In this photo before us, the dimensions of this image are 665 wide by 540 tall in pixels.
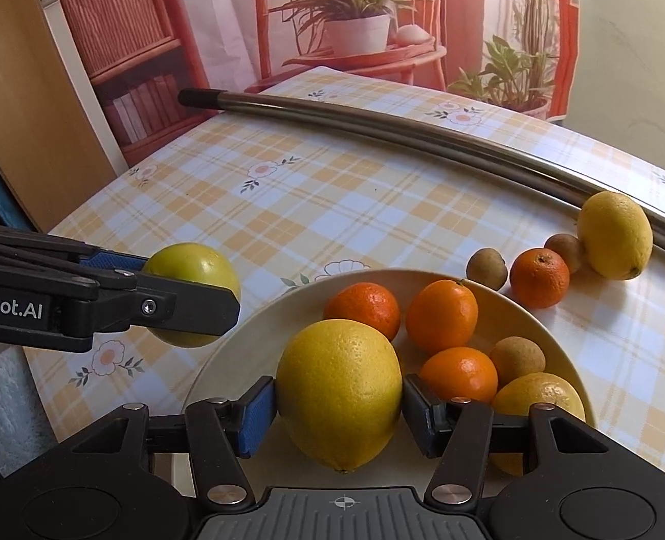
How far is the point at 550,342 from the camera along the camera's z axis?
166mm

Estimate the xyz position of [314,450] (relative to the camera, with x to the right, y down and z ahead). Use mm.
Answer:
(-6, 58, 113)

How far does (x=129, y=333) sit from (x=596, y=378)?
30.8 centimetres

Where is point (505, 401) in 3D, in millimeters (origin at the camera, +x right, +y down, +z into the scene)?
(71, 53, 139)

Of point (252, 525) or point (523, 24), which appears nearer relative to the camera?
point (252, 525)

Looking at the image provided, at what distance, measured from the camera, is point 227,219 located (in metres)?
0.32

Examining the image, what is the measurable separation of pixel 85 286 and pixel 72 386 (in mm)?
205

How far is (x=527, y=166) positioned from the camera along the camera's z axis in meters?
0.28

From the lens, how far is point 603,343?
186 millimetres

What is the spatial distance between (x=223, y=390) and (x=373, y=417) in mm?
105

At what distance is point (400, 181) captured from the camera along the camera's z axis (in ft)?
1.05

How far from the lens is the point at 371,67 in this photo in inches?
28.68

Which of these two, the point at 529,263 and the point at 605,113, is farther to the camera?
the point at 605,113

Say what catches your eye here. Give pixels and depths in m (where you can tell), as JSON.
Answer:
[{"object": "printed backdrop", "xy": [357, 12], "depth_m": 0.641}, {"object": "long metal pole", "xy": [459, 140], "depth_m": 0.312}, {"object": "large lemon", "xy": [340, 390], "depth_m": 0.111}, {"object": "cream bowl", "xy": [235, 350], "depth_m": 0.197}, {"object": "checked tablecloth", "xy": [332, 202], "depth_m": 0.313}, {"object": "small lemon", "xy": [536, 395]}]

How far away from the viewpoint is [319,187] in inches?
13.07

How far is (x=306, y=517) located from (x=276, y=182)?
12.80 inches

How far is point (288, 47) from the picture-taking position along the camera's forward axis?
0.66 m

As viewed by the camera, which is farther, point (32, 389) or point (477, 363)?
point (32, 389)
